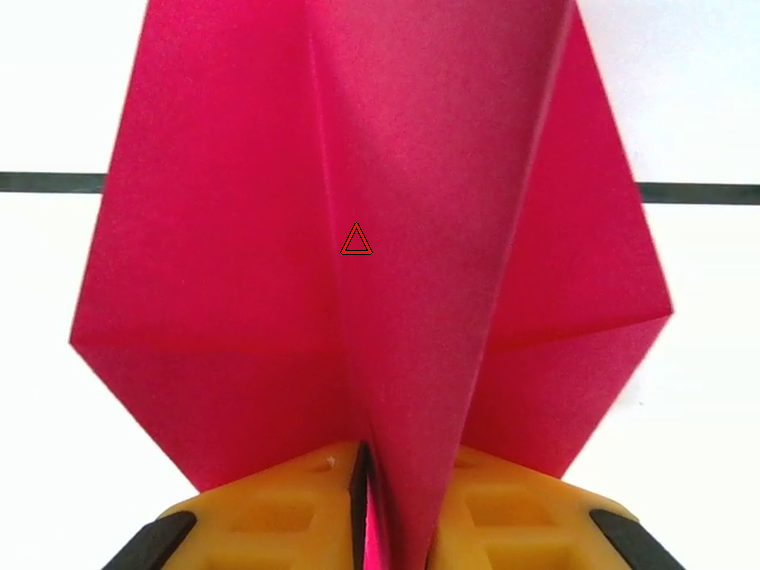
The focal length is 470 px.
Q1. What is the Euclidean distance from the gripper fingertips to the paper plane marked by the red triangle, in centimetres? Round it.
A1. 5 cm, roughly.

